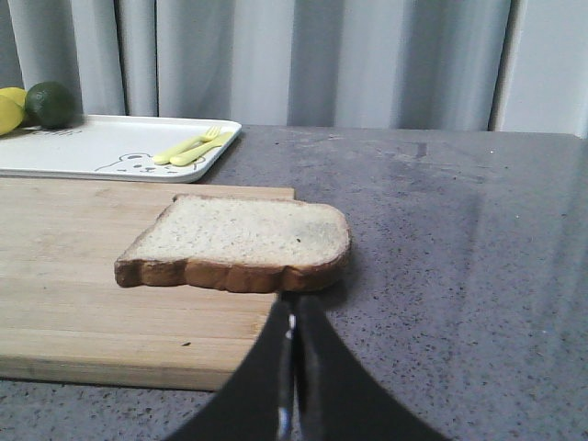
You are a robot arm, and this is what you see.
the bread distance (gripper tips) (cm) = 18.0
